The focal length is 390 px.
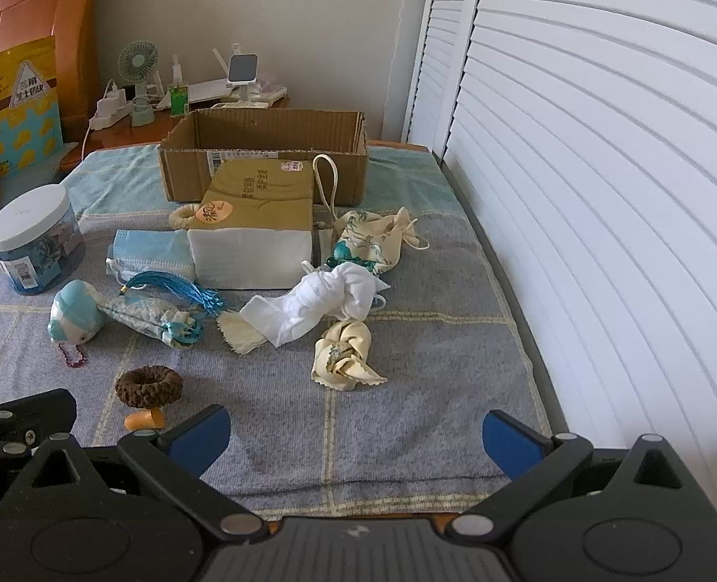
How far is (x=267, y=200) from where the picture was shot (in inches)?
12.10

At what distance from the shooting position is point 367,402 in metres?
0.25

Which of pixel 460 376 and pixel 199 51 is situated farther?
pixel 199 51

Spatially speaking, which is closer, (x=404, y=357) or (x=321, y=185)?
(x=404, y=357)

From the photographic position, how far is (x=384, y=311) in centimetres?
30.8

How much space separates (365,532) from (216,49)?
3.704 feet

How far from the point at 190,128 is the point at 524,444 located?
0.51 metres

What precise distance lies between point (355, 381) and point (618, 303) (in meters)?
0.18

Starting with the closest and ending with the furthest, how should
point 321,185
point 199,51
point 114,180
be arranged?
point 321,185 → point 114,180 → point 199,51

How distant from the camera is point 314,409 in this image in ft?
0.79

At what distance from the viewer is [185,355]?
260 millimetres

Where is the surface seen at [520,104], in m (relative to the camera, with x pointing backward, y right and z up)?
(-0.344, 0.163, 0.192)

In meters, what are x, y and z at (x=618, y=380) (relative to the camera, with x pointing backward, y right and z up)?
(-0.207, 0.166, -0.054)

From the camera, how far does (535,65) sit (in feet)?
1.00

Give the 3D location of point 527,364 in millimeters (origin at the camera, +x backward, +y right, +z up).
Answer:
(-285, 133, -55)

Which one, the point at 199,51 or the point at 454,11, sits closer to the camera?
the point at 454,11

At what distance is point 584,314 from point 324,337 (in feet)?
0.62

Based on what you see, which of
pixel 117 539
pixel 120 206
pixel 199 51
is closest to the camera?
pixel 117 539

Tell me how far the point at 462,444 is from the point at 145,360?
0.749ft

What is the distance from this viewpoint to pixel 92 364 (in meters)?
0.24

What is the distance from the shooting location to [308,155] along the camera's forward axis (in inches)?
15.00

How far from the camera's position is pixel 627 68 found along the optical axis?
0.19 m

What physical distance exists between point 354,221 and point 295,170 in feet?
0.33
